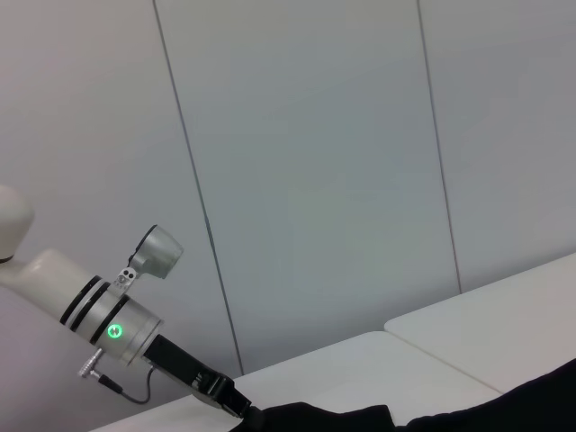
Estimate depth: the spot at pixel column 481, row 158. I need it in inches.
Roughly 34.8 in.
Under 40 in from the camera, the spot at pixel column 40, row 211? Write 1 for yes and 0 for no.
1
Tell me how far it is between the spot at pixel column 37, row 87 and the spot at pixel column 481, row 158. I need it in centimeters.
It comes to 65.6 cm.
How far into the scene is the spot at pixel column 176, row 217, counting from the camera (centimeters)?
76.8 cm, roughly.
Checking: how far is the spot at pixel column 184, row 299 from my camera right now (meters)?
Depth: 0.791 m.
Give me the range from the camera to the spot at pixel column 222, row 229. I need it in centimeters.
Maybe 78.9 cm.
